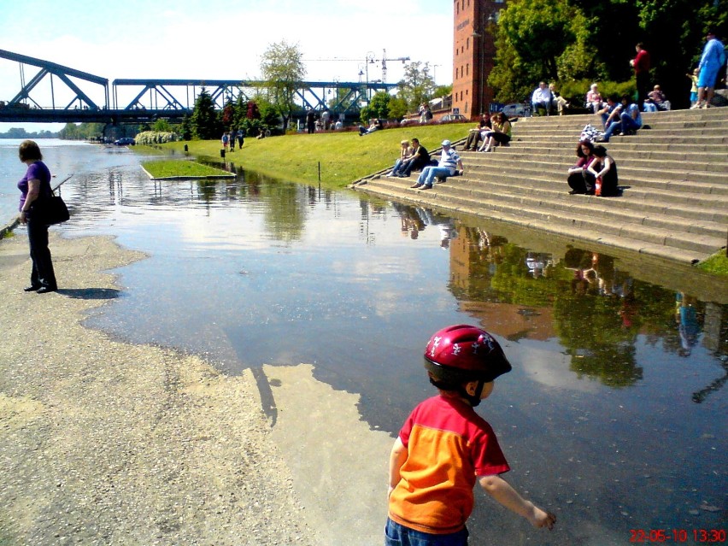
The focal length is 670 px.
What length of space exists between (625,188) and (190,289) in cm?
916

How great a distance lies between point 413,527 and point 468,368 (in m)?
0.58

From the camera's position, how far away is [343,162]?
3225 centimetres

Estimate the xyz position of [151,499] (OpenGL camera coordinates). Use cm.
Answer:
(-111, -119, -349)

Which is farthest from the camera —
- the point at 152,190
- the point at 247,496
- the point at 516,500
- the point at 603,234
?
the point at 152,190

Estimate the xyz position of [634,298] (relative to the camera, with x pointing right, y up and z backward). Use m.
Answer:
(3.11, -0.30, -7.67)

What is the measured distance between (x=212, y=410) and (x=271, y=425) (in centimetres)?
49

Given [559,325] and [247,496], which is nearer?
[247,496]

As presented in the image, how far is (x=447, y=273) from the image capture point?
9141 millimetres

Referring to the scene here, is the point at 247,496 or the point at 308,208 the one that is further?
the point at 308,208

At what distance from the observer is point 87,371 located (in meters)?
5.34

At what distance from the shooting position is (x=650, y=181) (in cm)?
1315

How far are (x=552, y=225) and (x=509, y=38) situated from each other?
162 ft

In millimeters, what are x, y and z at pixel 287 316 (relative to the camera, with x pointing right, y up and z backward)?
(-803, -457, -6992)

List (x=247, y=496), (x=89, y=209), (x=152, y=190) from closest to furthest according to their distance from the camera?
(x=247, y=496) < (x=89, y=209) < (x=152, y=190)

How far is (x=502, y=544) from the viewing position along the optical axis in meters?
3.15

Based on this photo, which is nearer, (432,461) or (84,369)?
(432,461)

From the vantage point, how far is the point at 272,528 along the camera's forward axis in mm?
3256

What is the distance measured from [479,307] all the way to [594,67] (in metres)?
41.4

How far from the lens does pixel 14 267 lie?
9.60 meters

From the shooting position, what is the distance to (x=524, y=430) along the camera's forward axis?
4277 mm

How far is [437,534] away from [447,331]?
0.69m

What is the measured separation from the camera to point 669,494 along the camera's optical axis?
351cm
